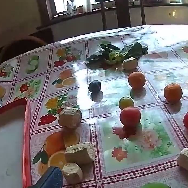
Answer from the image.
Give me the depth of the dark plum @ (94, 86). Report lengths in centimeters. Number only.
34.5
Of the two, the surface at (175, 169) and the small green fruit @ (126, 102), which one is farther back?
small green fruit @ (126, 102)
What distance separates the surface at (157, 85) from the camera in centimeters? Number only.
32.5
Please determine how far apart the dark plum @ (94, 86) and the surface at (161, 10) are. Report lengths in centimeters. Number only.
154.7
Check whether the surface at (158, 173) lies at a greater depth than the surface at (82, 123). True or false?
False
Give me the range from the camera to the surface at (41, 16). Report lengths in centimeters. Number only.
157.9
